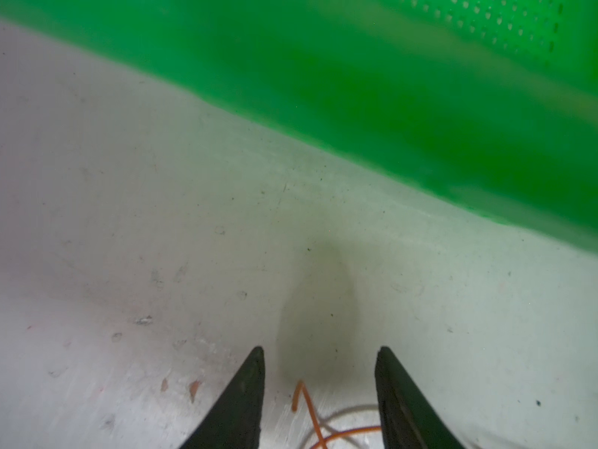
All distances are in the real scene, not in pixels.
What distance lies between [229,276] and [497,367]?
0.430ft

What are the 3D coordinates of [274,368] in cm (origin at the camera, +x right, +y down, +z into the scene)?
(-1.0, 5.9, 11.3)

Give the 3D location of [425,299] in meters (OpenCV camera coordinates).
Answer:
(0.060, 0.033, 0.115)

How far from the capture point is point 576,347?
0.364ft

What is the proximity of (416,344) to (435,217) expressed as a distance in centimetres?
5.7

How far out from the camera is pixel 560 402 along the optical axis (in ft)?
0.36

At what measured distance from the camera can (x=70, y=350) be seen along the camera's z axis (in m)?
0.12

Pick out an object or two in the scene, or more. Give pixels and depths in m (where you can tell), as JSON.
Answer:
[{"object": "orange strand", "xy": [311, 411]}, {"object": "table", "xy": [114, 233], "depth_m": 0.120}]

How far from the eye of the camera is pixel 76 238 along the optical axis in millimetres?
120

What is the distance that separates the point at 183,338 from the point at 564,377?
0.584 feet

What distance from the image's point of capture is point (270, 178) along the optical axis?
12.2 centimetres

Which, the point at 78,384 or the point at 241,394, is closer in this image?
the point at 241,394

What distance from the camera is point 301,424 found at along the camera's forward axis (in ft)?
0.36

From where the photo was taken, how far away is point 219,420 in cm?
6.6

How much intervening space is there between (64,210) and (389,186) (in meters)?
0.15

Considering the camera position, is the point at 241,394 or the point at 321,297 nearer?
the point at 241,394

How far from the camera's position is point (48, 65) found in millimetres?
129
